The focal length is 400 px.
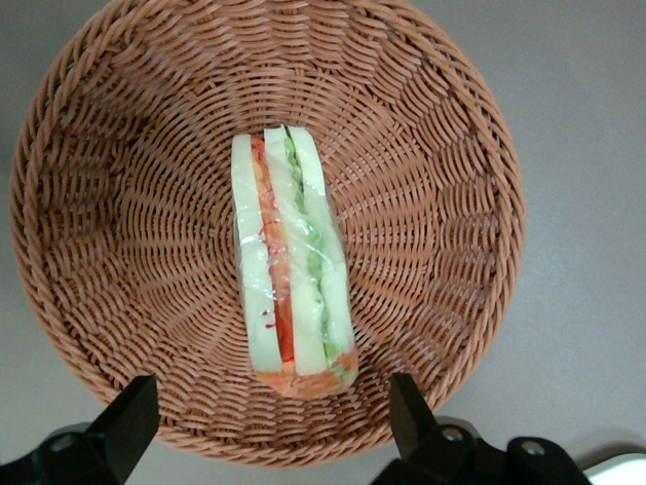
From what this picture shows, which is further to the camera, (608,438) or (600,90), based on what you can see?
(608,438)

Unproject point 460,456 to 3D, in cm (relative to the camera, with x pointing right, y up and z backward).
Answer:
(3.3, -5.2, -9.5)

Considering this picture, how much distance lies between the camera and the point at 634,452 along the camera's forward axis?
30.8cm

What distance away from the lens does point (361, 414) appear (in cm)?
26.0

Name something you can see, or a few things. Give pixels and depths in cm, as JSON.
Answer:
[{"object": "basket", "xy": [127, 202], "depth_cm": 26.8}, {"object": "sandwich", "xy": [292, 264], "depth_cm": 17.9}]

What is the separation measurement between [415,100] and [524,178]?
0.320 feet

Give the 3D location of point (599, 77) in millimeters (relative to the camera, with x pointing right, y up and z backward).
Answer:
(177, 105, -254)

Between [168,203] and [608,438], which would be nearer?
[168,203]

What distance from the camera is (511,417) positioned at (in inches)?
12.04

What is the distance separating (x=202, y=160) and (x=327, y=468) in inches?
10.17

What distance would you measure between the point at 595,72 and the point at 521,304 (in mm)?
160

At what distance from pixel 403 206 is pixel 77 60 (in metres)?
0.202

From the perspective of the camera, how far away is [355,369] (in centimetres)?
17.3

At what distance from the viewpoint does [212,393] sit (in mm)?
277

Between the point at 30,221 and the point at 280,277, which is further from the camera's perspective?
the point at 30,221

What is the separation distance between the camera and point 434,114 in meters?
0.231

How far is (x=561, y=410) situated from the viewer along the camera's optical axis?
0.303 m

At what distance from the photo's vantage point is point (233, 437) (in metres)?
0.260
